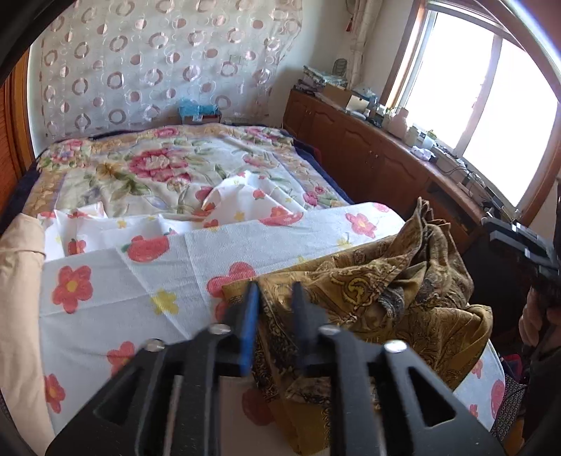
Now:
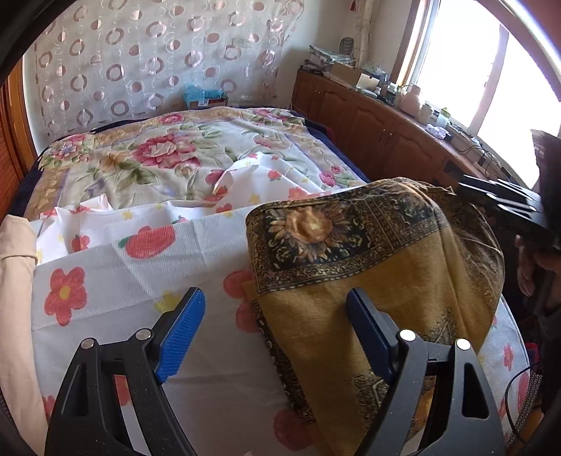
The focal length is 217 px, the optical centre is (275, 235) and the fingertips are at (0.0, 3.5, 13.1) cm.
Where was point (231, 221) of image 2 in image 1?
[217, 235]
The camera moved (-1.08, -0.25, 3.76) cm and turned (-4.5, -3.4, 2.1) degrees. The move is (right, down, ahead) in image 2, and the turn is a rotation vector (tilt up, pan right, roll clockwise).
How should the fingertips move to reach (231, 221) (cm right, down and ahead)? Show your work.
Same point in image 1: (217, 235)
Lens distortion: small
With the camera's turn undone = (217, 235) rotated by (4.5, 3.4, -2.1) degrees = (230, 220)
Parallax in x = 230 − 231 = -1 px, too small to triangulate
Depth by eye ≈ 18.1 cm
Right of the camera = (x − centre x) × depth ÷ focal length = (231 − 275) × 18.1 ÷ 217 = -3.7 cm
Down from the camera = (y − centre y) × depth ÷ focal length = (221 − 235) × 18.1 ÷ 217 = -1.2 cm
Offset = (right, down, depth) − fingertips = (-3.7, -1.2, 18.1) − (0.0, 3.5, 13.1) = (-3.7, -4.7, 5.0) cm
Between the fingers? no
